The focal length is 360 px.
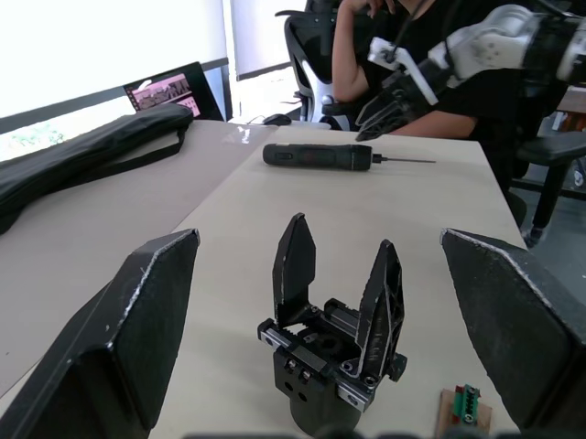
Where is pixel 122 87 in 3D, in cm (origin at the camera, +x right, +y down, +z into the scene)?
(-48.7, -37.4, 101.7)

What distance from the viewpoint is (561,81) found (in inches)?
15.99

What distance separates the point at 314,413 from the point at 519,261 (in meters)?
0.163

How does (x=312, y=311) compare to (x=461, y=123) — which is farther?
(x=461, y=123)

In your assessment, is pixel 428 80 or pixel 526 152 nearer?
pixel 428 80

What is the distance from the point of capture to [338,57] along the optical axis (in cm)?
108.2

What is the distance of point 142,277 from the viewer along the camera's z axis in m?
0.069

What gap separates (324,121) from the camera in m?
1.162

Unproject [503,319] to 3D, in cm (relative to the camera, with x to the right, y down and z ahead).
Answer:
(4.3, 2.1, 7.4)

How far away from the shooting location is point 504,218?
432mm

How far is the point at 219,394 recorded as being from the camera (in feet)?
0.795

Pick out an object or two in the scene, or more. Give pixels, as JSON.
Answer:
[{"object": "person", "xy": [415, 53]}]

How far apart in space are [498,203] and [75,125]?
93.2 cm

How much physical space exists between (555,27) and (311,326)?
1.366ft

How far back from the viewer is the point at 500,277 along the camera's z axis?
0.241ft

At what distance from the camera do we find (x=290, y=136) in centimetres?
72.0

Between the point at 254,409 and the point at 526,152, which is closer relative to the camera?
the point at 254,409

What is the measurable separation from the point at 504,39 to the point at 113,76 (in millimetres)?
962
